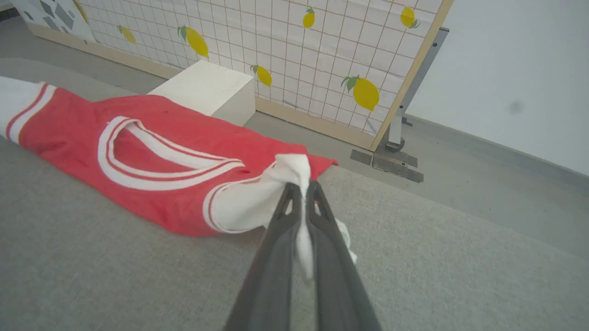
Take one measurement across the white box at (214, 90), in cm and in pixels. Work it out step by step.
Physical span ~ 27.5 cm
Opposite edges: (173, 77), (254, 103)
Apparent span = sqrt((254 - 173)**2 + (103 - 77)**2) = 85 px
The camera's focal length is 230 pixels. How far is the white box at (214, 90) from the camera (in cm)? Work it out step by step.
Depth = focal length * physical span / apparent span = 230 * 27.5 / 85 = 74.4 cm
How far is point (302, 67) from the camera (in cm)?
69.0
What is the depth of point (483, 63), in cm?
65.6
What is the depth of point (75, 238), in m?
0.176
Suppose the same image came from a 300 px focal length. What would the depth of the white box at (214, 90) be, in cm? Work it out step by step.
Depth = focal length * physical span / apparent span = 300 * 27.5 / 85 = 97.1 cm
